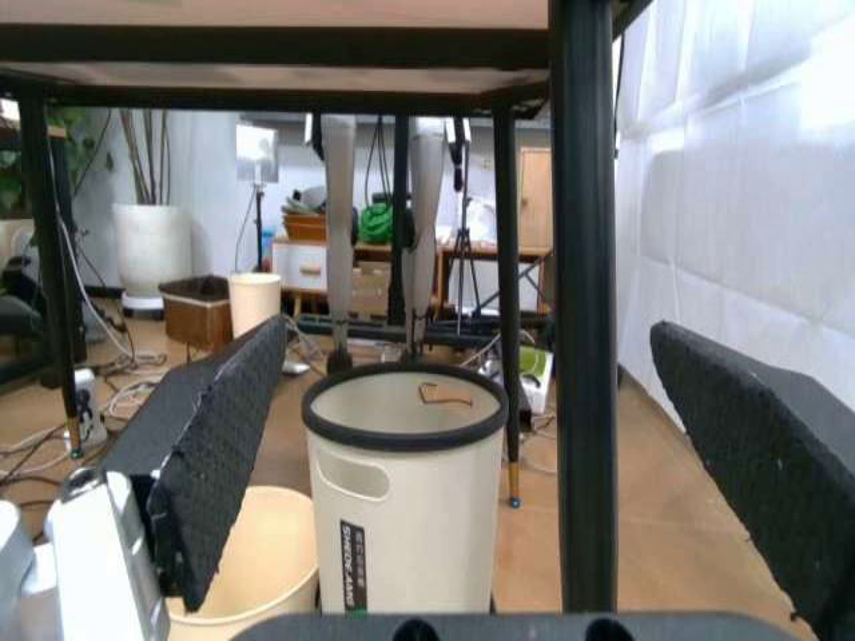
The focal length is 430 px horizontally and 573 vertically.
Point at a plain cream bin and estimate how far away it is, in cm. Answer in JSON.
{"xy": [393, 524], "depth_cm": 39.5}
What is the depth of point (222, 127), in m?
2.68
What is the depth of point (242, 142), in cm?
215.8
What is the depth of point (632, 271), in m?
1.84
